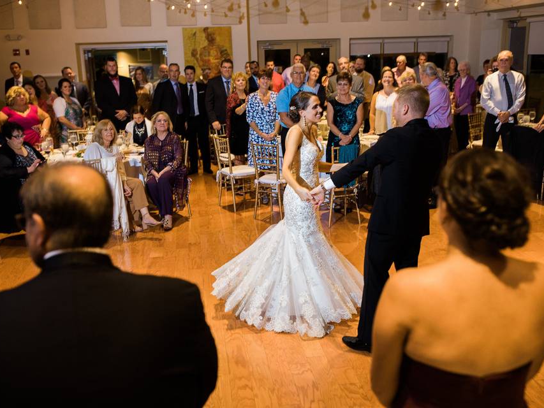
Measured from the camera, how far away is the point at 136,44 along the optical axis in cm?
1263

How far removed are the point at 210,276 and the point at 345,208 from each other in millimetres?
2269

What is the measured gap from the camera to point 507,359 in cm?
149

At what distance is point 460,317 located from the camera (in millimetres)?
1453

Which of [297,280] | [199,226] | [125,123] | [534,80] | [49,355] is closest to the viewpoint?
[49,355]

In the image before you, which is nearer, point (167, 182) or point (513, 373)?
point (513, 373)

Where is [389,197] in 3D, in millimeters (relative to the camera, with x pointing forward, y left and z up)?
(3214, -652, 34)

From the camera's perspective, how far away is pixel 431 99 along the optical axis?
6.82m

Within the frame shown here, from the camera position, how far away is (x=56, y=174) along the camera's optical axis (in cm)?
134

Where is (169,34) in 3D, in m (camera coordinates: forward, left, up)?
(12.56, 2.24, 3.69)

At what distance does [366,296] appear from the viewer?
3465mm

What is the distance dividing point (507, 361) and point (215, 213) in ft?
18.8

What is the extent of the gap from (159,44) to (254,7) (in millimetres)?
2279

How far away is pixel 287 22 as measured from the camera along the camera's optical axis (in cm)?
1298

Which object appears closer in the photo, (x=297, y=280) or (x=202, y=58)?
(x=297, y=280)

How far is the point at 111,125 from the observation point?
20.5 feet

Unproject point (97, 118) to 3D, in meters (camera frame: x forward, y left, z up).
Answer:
(11.56, 3.51, 1.72)

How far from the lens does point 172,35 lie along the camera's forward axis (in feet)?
41.3

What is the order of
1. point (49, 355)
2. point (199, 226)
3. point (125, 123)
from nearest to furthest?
1. point (49, 355)
2. point (199, 226)
3. point (125, 123)

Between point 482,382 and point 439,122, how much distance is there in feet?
19.4

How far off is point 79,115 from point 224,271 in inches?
199

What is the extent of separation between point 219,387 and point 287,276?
0.97m

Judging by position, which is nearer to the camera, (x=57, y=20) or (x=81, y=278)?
(x=81, y=278)
